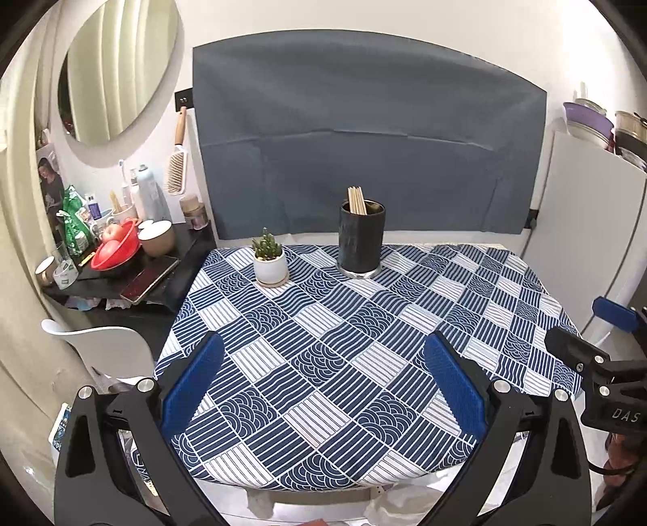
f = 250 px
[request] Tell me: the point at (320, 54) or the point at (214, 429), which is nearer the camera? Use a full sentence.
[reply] When the point at (320, 54) and the point at (214, 429) are compared by distance to the camera, the closer is the point at (214, 429).
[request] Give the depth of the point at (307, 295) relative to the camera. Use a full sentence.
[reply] The distance between the lens and the point at (307, 295) is 54.7cm.
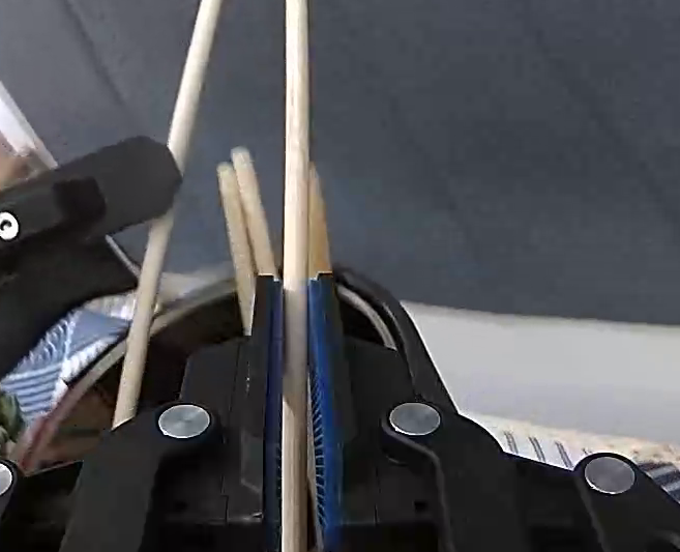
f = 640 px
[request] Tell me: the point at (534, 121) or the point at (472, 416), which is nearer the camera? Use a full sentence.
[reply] When the point at (534, 121) and the point at (472, 416) are compared by distance to the camera, the closer is the point at (534, 121).
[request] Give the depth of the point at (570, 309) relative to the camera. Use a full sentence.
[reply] The distance between the lens and the point at (570, 309) is 29.5cm.
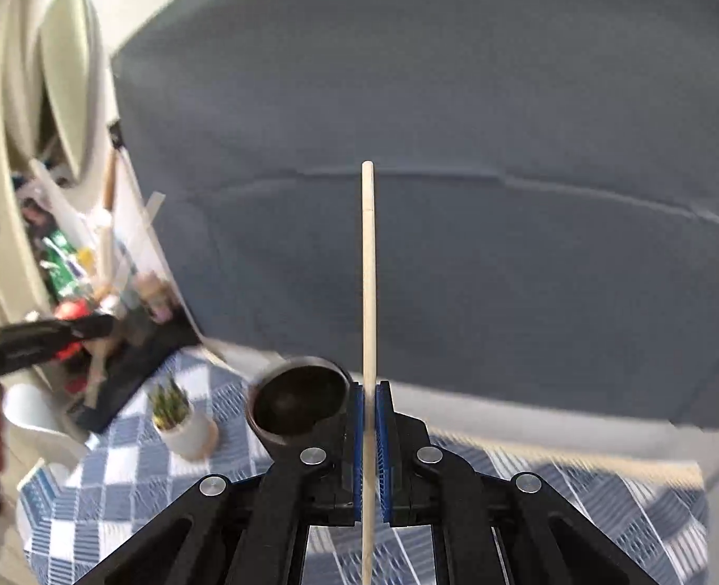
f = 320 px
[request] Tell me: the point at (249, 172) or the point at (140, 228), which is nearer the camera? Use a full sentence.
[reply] When the point at (249, 172) and the point at (140, 228) are compared by distance to the camera, the closer is the point at (249, 172).
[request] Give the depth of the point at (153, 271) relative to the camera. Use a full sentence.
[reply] The distance between the lens and the point at (153, 271) is 57.2cm.
